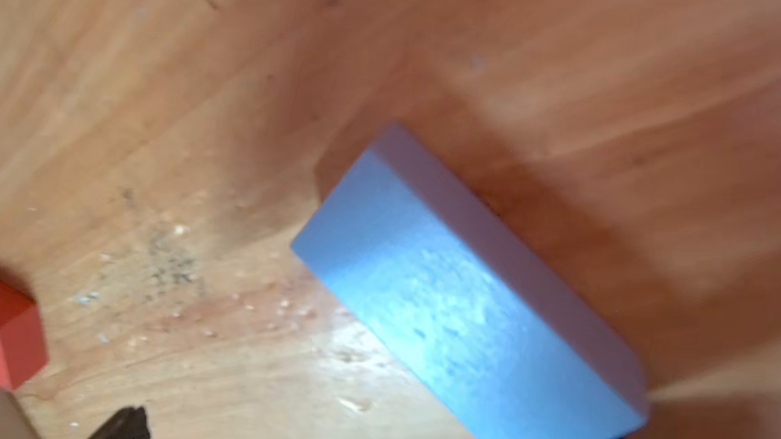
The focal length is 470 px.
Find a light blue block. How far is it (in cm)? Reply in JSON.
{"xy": [466, 305], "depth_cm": 7.8}
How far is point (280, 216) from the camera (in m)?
0.109
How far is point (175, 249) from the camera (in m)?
0.129
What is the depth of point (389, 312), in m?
0.085
